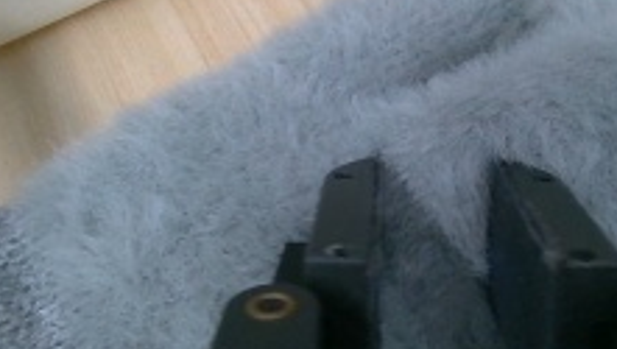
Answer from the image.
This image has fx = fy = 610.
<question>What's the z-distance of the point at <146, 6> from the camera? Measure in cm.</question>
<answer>17 centimetres</answer>
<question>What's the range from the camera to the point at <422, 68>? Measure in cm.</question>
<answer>10 centimetres</answer>
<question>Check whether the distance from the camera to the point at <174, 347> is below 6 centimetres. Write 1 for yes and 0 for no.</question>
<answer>0</answer>
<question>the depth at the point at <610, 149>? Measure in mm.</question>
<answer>82 millimetres</answer>
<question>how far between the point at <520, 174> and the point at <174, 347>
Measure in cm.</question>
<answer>5 centimetres</answer>
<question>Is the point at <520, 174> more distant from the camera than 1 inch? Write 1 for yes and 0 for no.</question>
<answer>1</answer>
